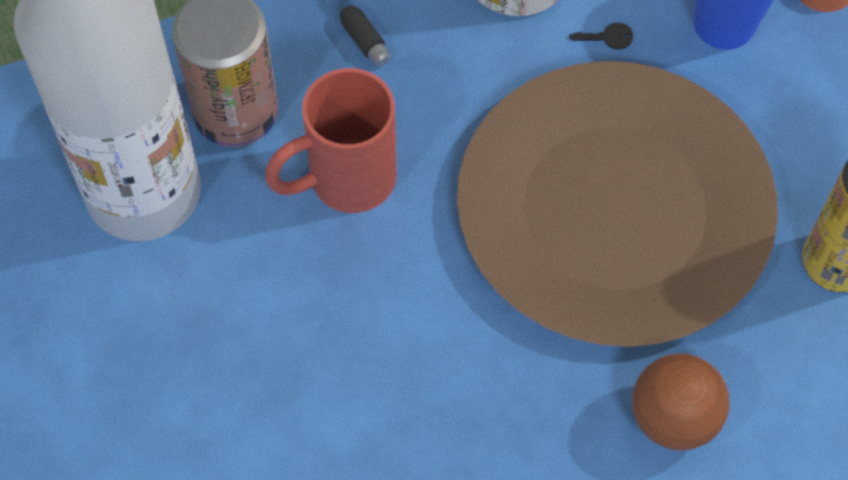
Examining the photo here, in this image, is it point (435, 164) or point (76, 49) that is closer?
point (76, 49)

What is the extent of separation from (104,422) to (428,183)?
11.73 inches

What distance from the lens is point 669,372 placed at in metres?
1.077

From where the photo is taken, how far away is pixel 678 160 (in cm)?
121.5

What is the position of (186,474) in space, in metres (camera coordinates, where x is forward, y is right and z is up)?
(1.110, -0.165, -0.163)

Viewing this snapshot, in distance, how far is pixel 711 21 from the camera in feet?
4.036

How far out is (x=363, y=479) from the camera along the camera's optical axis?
1109mm

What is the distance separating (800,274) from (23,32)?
0.580 m

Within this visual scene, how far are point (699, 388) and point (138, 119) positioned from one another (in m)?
0.412

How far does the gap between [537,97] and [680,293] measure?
19.0 centimetres

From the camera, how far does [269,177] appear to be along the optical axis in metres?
1.141

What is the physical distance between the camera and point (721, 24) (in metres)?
1.226

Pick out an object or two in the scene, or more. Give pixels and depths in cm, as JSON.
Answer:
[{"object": "mug", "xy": [346, 121], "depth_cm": 119.9}, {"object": "plug", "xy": [364, 35], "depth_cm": 124.5}]

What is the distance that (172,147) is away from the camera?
43.52 inches

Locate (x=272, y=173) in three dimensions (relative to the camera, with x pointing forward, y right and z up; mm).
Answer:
(1136, -108, 47)

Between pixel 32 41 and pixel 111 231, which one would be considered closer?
pixel 32 41

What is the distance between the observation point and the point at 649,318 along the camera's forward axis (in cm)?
114.8

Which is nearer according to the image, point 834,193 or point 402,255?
point 834,193
